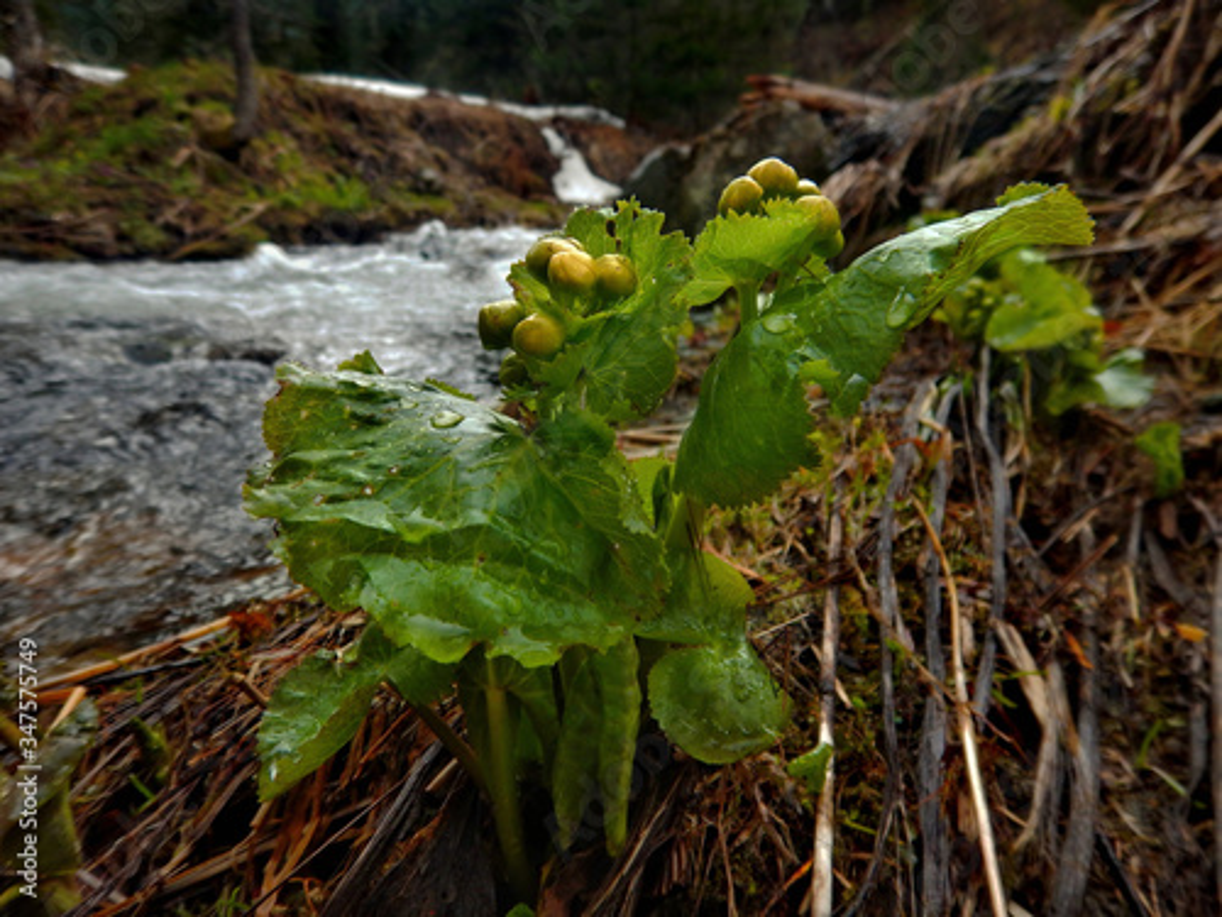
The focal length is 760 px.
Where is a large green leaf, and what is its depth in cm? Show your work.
Pixel: (841, 343)
Edges: (675, 475), (1066, 191)
Apparent span = sqrt((1066 - 675)^2 + (475 - 191)^2) = 483 px
True span: about 10.5 cm
Depth = focal length * true span / apparent span = 760 * 10.5 / 483 = 16.5 cm
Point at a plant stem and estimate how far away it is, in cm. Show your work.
Pixel: (507, 793)
Edges: (492, 685), (521, 901)
Apparent span = sqrt((521 - 492)^2 + (901 - 685)^2) = 218 px
True span: about 5.4 cm
Depth = focal length * true span / apparent span = 760 * 5.4 / 218 = 18.8 cm
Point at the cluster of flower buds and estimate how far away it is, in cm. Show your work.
Pixel: (568, 299)
Edges: (485, 348), (621, 255)
Apparent span = sqrt((621 - 485)^2 + (348 - 255)^2) = 165 px
True span: about 3.9 cm
Depth = focal length * true span / apparent span = 760 * 3.9 / 165 = 18.0 cm
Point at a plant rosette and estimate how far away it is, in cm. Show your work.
Pixel: (575, 517)
Edges: (260, 788), (1037, 187)
Apparent span = sqrt((1037 - 260)^2 + (788 - 187)^2) = 982 px
True span: about 22.8 cm
Depth = focal length * true span / apparent span = 760 * 22.8 / 982 = 17.6 cm
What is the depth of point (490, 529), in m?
0.166
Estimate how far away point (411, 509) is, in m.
0.168
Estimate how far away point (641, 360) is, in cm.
18.1
